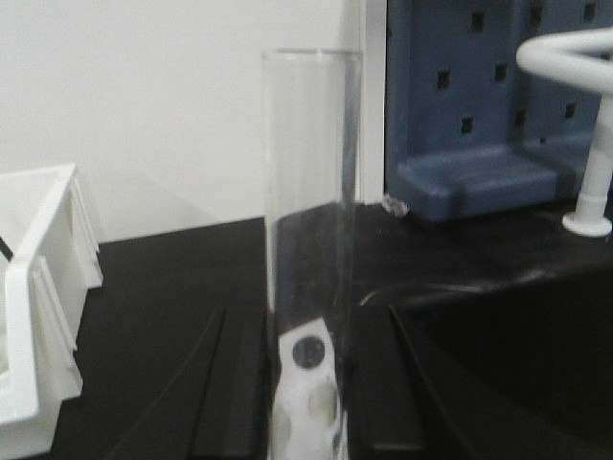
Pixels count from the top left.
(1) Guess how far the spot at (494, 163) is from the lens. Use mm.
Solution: 534 mm
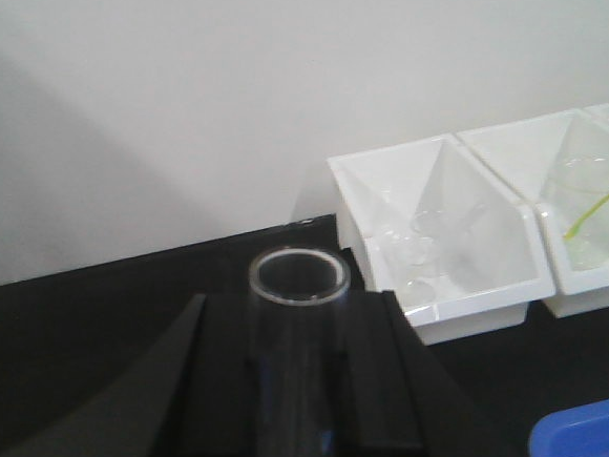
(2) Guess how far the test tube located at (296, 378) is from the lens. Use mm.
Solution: 94 mm
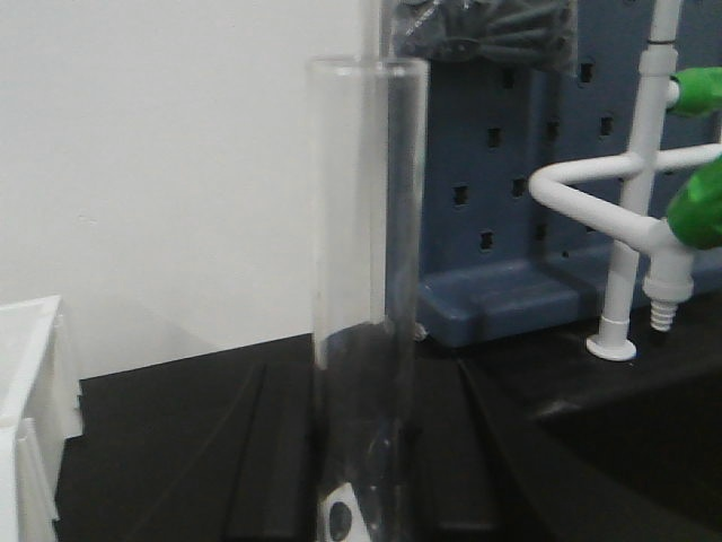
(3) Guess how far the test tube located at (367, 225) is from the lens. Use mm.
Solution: 95 mm
